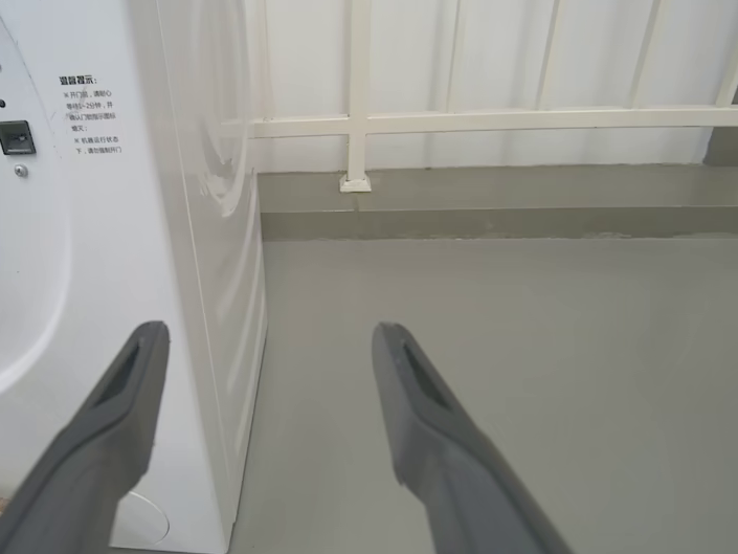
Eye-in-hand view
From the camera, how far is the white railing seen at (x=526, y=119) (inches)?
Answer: 43.6 inches, roughly.
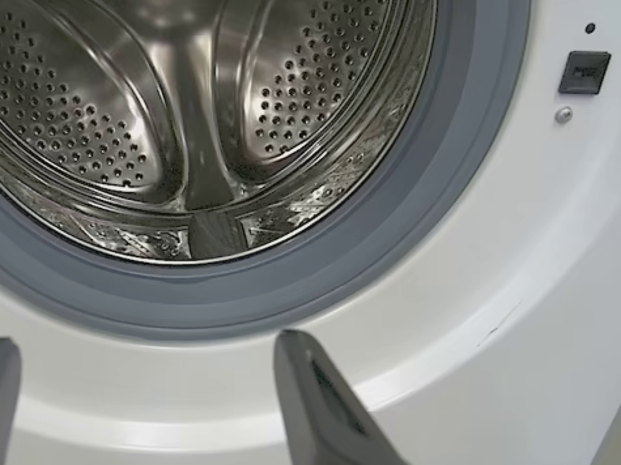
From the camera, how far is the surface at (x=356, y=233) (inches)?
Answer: 15.0 inches, roughly.
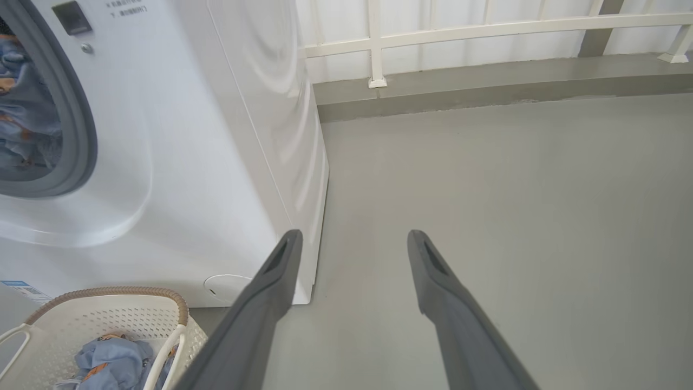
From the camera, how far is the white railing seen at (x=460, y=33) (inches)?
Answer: 33.9 inches, roughly.
